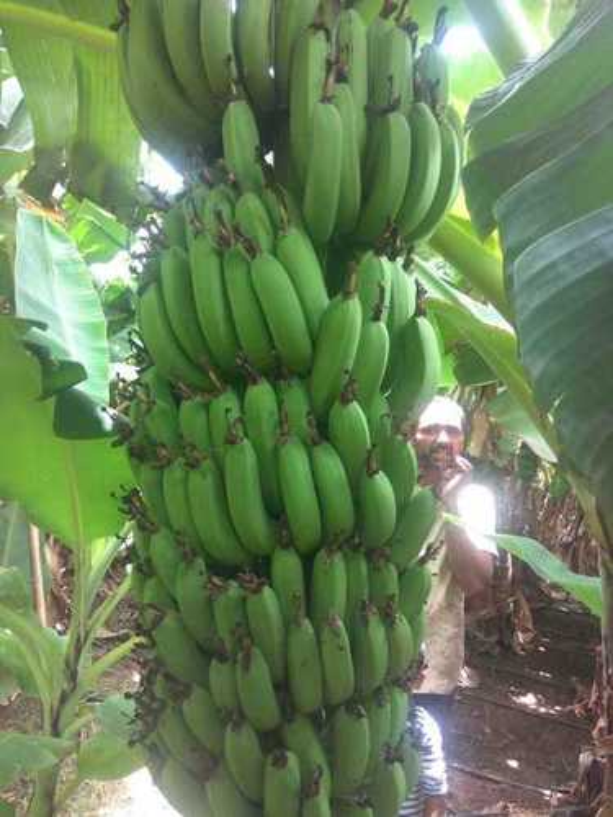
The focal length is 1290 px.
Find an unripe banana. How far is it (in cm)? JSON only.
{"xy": [324, 172], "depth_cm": 140.5}
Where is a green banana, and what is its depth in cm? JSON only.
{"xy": [306, 93], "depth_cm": 142.3}
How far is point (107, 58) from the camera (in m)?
1.84
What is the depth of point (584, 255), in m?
1.25
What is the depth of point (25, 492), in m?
1.88
